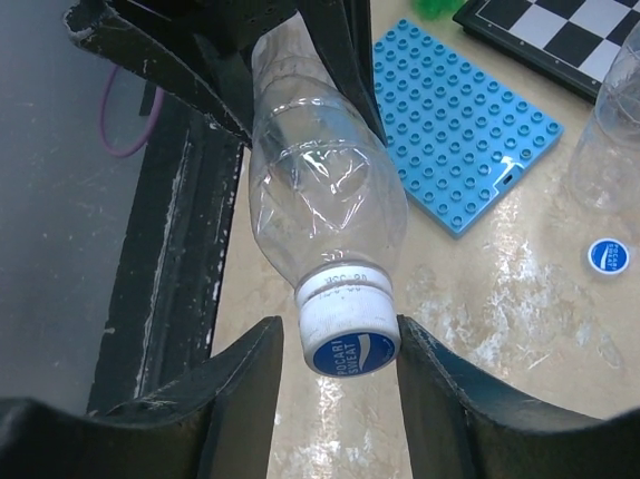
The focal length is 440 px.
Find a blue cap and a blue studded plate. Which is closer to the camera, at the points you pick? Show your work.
Blue cap: pixel (608, 255), depth ≈ 33.0 cm
Blue studded plate: pixel (464, 138), depth ≈ 37.4 cm
Depths: 33.0 < 37.4
Closer to the camera: blue cap
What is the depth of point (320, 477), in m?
0.351
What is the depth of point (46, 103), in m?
0.510
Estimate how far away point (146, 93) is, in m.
0.480
